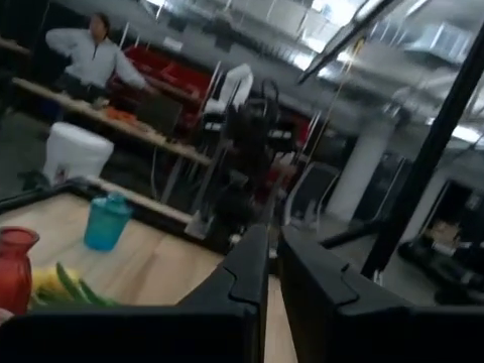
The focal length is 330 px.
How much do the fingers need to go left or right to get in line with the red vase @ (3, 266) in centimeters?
left by 24.3 cm
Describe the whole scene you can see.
Your dark gripper is at the bottom of a tilted, slightly blurry view over a light wooden tabletop, with a red container, a teal container and something yellow and green on the left. Behind it is a large indoor workspace with another long table, a white bin, chairs and various equipment. A person in a light top stands in the background, and bright lights hang from the exposed ceiling.
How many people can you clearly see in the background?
You can clearly see one person.
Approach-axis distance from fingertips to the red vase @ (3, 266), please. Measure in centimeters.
around 16.7 cm
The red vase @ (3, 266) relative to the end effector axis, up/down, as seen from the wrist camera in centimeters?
down by 12.4 cm
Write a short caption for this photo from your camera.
A tilted, dim view past a dark gripper shows a wooden tabletop with a few colorful objects in a workshop-like room.
